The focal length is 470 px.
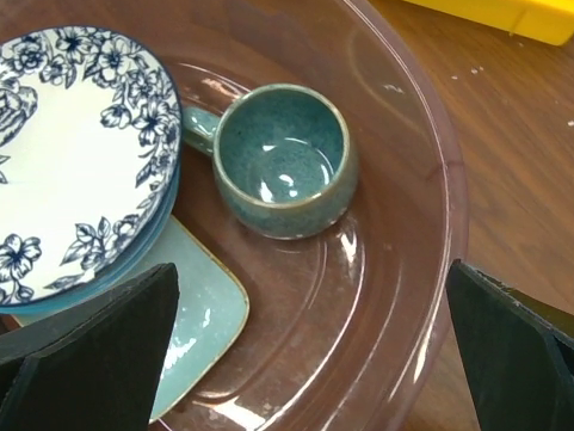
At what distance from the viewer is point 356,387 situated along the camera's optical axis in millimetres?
358

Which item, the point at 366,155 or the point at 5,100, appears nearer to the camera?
the point at 366,155

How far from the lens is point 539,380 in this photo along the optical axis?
0.281 ft

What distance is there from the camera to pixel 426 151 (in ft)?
0.796

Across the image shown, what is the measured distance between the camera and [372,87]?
28.1 cm

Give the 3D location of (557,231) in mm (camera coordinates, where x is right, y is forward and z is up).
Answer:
(223, 371, -13)

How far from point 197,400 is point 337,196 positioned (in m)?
0.192

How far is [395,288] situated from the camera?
1.226ft

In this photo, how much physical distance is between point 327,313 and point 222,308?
0.082 m

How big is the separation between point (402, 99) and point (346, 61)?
57mm

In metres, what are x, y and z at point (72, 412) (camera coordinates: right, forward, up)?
(-0.040, 0.088, -0.036)

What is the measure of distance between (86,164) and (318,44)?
18.9 cm

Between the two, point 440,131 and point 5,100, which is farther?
point 5,100

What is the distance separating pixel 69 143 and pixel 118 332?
11.44 inches

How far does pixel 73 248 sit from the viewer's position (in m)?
0.327

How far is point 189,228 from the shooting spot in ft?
1.312

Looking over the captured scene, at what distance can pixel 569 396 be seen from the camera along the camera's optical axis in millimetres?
75

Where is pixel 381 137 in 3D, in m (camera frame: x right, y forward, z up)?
(0.061, 0.299, 0.050)

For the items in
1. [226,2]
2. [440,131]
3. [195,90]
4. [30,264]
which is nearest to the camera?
[440,131]

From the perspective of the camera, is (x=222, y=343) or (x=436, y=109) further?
(x=222, y=343)

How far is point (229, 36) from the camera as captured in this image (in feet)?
1.261

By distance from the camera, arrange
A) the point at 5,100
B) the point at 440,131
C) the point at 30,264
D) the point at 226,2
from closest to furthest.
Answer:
the point at 440,131 < the point at 30,264 < the point at 226,2 < the point at 5,100
